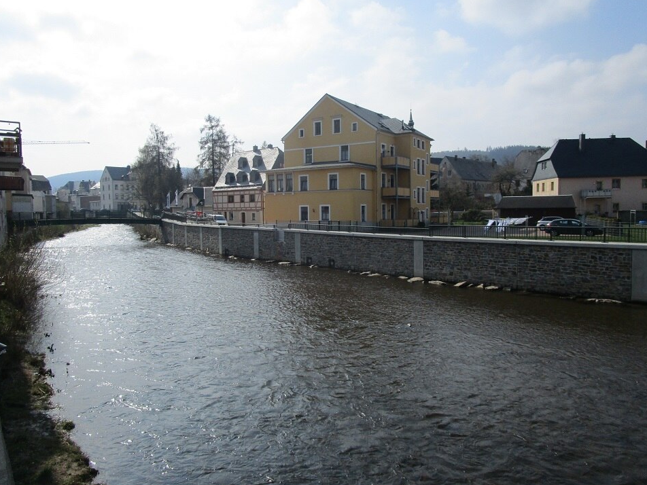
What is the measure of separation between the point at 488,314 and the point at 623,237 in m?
7.71

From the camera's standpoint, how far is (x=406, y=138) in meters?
45.5

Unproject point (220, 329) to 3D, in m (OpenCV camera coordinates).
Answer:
(-3.42, 2.90, 16.30)

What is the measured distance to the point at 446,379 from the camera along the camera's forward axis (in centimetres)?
1149

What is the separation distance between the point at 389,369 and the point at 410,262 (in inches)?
552

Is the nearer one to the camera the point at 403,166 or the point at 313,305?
the point at 313,305

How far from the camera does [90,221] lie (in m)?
50.1

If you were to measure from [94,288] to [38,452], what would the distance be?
59.8 feet

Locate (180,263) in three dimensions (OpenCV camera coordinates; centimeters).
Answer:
(-1023, 148, 3504)

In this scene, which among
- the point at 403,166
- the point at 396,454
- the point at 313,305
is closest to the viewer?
the point at 396,454

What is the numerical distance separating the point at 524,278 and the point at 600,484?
49.2ft

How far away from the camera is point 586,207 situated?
51.3m

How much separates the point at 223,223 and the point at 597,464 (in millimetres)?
40342

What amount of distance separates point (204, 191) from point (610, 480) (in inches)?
2541

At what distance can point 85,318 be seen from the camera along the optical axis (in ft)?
58.3

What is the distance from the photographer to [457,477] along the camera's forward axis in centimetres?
746

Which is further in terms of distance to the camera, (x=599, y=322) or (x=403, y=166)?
(x=403, y=166)

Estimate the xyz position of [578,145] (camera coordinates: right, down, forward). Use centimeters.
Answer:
(2806, -1076, 5420)

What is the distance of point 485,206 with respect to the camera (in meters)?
60.5

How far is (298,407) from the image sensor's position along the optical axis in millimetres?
10033

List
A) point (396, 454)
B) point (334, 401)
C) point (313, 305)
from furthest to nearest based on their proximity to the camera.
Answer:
point (313, 305) > point (334, 401) > point (396, 454)

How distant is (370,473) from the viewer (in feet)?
24.9

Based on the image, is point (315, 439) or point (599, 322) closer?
point (315, 439)
